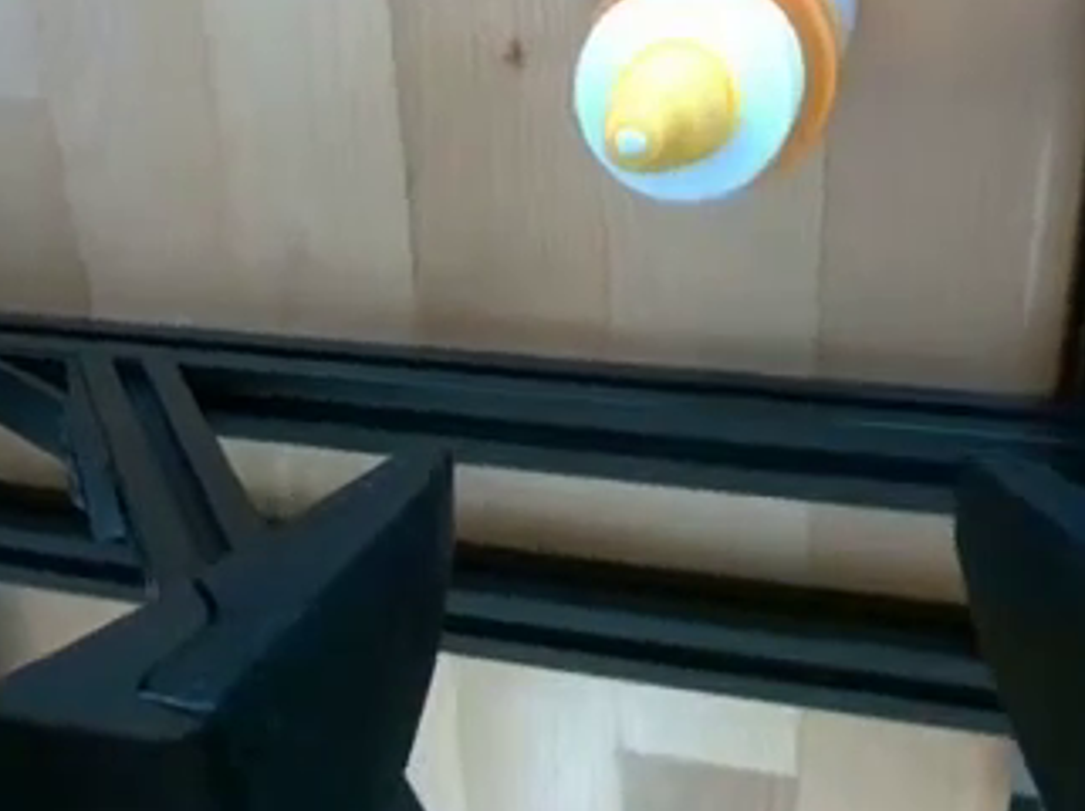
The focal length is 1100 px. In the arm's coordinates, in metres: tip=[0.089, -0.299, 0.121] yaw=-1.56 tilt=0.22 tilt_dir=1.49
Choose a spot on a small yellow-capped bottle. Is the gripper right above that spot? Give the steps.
Small yellow-capped bottle: at (704, 59)
Spot straight below the gripper: (785, 196)
Gap right in the picture ≈ -0.005 m
Gap up in the picture ≈ 0.039 m
Picture right, in the arm's axes = (cos(yaw), sin(yaw)) = (cos(-1.56), sin(-1.56)) = (0.011, -1.000)
Picture up, in the arm's axes = (-sin(yaw), cos(yaw)) = (1.000, 0.011)
Move = gap right × picture right + gap up × picture up = -0.005 × (0.011, -1.000) + 0.039 × (1.000, 0.011) = (0.039, 0.005) m
New position = tip + move = (0.089, -0.299) + (0.039, 0.005) = (0.128, -0.294) m
Length of the move = √(0.039² + 0.005²) = 0.039 m
Lined up (within 0.02 m)? 0.039 ≥ 0.02, so no
